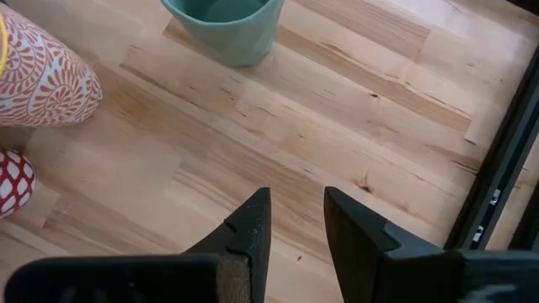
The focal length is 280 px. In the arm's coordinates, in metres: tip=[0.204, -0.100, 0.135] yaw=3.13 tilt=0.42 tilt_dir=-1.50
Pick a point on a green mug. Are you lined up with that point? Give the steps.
Green mug: pixel (231, 24)
Going straight down, the gripper lands at: (292, 181)
Error right in the picture ≈ -0.040 m
Error up in the picture ≈ 0.099 m
Picture right, in the arm's axes = (cos(yaw), sin(yaw)) = (cos(3.13), sin(3.13)) = (-1.000, 0.012)
Picture up, in the arm's axes = (-sin(yaw), cos(yaw)) = (-0.012, -1.000)
Move = error right × picture right + error up × picture up = -0.040 × (-1.000, 0.012) + 0.099 × (-0.012, -1.000) = (0.039, -0.099) m
Target = tip + move = (0.204, -0.100) + (0.039, -0.099) = (0.243, -0.199) m
Distance to move = √(0.039² + (-0.099)²) = 0.106 m
Lined up (within 0.02 m)? 0.106 ≥ 0.02, so no
